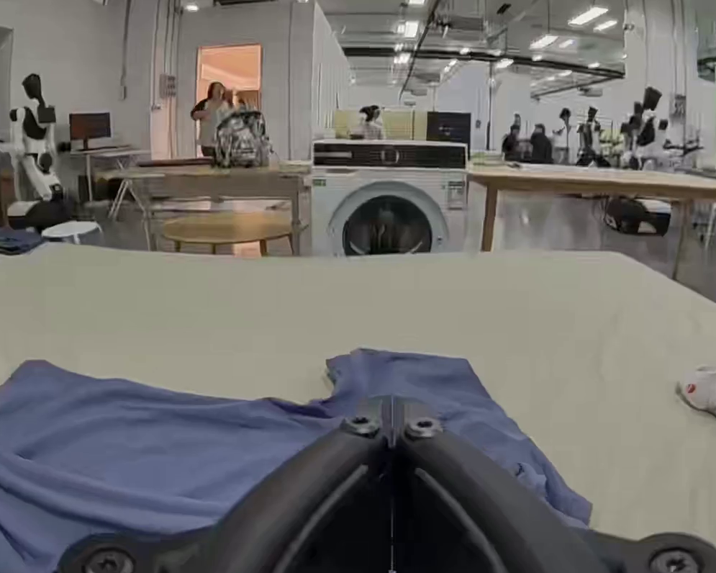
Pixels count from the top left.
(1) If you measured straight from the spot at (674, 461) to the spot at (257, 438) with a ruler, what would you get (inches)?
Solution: Best guess: 16.9 inches.
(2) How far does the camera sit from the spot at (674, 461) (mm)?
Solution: 316 millimetres or so.
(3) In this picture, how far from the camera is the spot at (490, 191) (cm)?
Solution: 149.8 centimetres or so.
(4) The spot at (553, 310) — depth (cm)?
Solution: I'd estimate 68.2 centimetres.
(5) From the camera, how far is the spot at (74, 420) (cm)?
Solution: Estimated at 39.0 centimetres.
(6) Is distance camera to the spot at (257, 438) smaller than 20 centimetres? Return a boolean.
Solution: False
